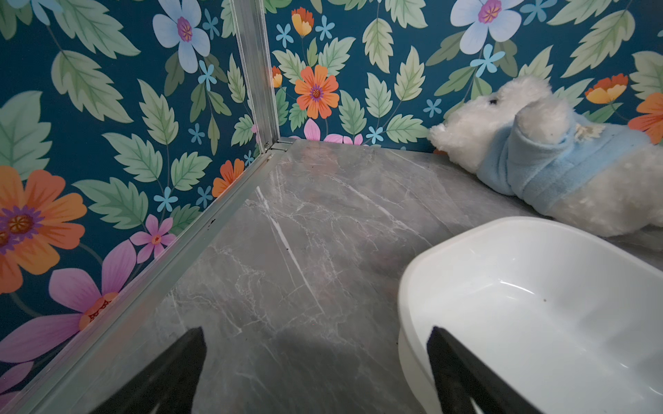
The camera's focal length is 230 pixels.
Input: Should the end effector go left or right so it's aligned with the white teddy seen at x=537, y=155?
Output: right
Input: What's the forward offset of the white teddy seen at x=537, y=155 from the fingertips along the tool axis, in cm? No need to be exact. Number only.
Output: 15
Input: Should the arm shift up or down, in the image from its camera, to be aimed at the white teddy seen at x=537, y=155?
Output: up
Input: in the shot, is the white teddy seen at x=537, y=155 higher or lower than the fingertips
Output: higher
